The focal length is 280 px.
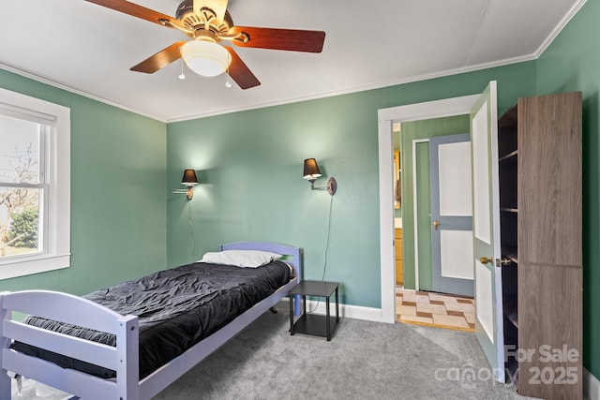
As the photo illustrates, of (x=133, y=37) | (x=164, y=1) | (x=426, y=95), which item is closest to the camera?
(x=164, y=1)

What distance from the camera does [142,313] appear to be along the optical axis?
174 centimetres

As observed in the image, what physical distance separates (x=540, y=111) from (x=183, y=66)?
2828 mm

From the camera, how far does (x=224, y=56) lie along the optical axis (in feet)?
4.96

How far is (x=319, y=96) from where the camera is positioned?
3193mm

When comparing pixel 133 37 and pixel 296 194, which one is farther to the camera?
pixel 296 194

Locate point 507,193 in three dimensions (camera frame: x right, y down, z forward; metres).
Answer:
(1.81, -0.06, 2.39)

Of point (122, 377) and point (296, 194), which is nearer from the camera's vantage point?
point (122, 377)

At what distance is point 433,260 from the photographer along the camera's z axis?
3857 mm

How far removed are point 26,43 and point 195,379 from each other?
9.39 ft

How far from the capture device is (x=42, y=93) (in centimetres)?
271

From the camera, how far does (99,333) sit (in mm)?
1445

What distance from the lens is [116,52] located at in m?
2.30

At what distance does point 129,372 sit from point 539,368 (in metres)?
2.39

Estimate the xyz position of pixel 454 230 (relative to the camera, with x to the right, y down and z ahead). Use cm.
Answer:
(209, 42, 373)

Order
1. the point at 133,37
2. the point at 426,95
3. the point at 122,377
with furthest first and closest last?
the point at 426,95
the point at 133,37
the point at 122,377

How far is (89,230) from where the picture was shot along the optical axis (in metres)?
3.08

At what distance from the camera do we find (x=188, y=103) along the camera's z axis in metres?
3.45

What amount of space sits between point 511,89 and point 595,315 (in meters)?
1.91

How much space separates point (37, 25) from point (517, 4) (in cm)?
326

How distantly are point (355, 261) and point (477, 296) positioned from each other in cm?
115

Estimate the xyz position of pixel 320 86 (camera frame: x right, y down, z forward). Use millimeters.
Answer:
(220, -1236, 3002)

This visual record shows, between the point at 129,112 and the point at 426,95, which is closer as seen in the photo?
the point at 426,95
